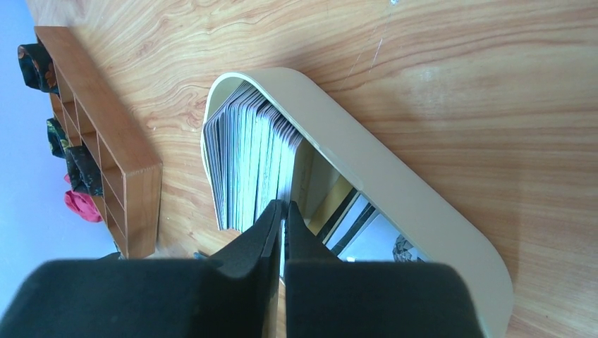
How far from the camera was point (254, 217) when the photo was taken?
0.174m

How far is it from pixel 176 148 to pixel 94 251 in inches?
29.43

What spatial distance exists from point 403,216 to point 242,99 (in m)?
0.098

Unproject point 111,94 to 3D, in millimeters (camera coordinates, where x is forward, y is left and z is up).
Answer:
(445, 274, 109)

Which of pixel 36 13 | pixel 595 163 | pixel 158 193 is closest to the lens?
pixel 595 163

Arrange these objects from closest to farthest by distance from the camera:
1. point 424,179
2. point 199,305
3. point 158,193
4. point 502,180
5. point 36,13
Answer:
point 199,305 → point 502,180 → point 424,179 → point 158,193 → point 36,13

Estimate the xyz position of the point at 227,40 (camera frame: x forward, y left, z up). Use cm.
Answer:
(22.2, 5.1, 9.3)

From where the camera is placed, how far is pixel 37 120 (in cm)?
76.3

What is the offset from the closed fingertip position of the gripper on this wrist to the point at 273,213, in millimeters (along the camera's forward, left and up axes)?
(-27, 3, 1)

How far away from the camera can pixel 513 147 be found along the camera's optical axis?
11.7cm

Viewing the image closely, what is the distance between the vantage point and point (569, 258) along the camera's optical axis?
0.379 ft

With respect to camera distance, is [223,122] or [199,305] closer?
[199,305]

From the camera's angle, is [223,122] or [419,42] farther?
[223,122]

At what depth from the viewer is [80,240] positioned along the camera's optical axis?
2.804ft

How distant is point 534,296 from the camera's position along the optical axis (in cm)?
12.8

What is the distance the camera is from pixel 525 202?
120 mm

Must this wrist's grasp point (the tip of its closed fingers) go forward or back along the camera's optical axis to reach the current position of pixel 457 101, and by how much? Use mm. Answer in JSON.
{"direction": "back", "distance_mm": 23}

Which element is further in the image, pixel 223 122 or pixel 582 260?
pixel 223 122

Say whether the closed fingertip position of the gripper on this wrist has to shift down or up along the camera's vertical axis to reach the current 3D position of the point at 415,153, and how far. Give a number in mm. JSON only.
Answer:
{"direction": "up", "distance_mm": 26}

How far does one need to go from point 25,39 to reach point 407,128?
0.974 m

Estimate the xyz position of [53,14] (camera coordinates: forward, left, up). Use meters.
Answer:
(0.560, 0.452, 0.286)

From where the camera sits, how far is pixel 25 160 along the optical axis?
75.5 cm

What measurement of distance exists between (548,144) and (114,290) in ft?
0.448

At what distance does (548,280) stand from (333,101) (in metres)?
0.124

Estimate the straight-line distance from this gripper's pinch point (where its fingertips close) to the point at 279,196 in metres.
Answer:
0.008

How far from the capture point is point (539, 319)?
5.11 inches

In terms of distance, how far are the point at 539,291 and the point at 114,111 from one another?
1.595 feet
